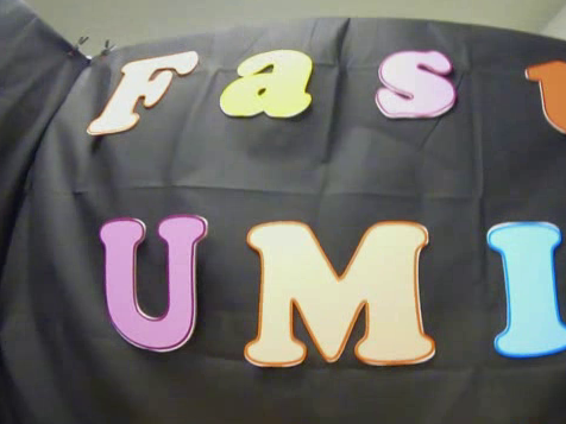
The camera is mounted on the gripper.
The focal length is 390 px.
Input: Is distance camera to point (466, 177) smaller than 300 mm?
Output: no
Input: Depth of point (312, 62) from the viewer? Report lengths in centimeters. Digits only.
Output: 89.3
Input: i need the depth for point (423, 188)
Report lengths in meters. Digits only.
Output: 0.728
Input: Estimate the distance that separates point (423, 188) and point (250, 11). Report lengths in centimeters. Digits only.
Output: 207.1
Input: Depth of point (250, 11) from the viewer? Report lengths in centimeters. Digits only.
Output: 213.3
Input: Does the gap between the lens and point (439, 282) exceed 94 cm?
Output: no
